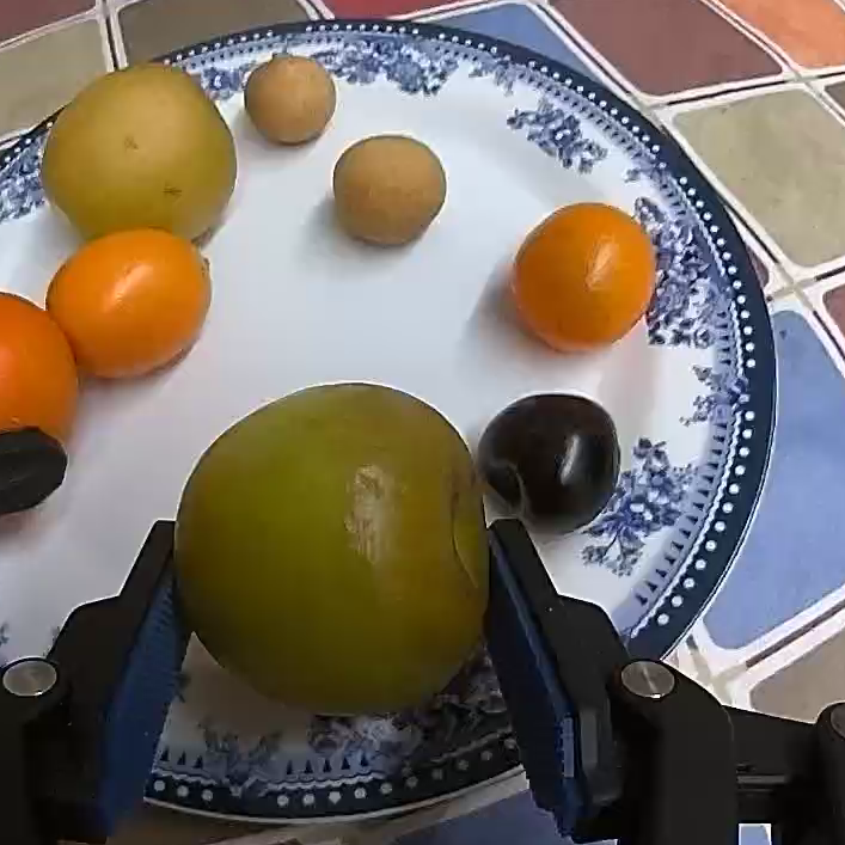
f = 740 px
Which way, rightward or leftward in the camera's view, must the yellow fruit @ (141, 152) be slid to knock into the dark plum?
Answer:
Rightward.
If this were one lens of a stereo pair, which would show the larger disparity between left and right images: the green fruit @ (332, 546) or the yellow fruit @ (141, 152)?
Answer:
The green fruit.
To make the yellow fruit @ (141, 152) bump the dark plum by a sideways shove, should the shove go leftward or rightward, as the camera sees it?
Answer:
Rightward.
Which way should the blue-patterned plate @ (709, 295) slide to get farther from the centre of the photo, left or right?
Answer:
Right.
